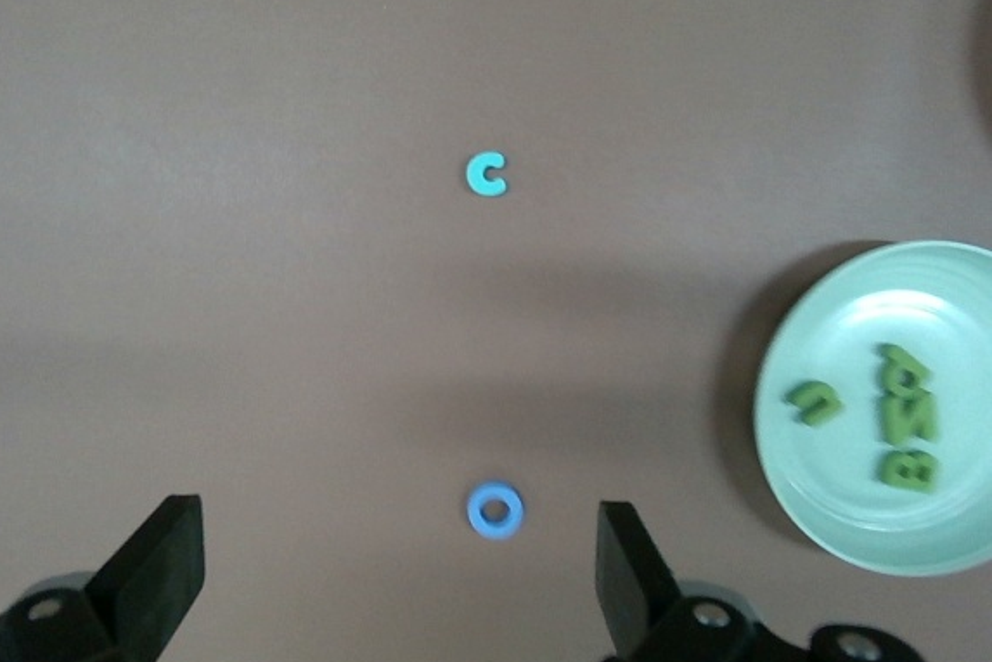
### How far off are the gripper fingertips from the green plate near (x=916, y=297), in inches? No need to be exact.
15 inches.

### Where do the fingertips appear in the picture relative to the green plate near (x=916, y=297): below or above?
Below.

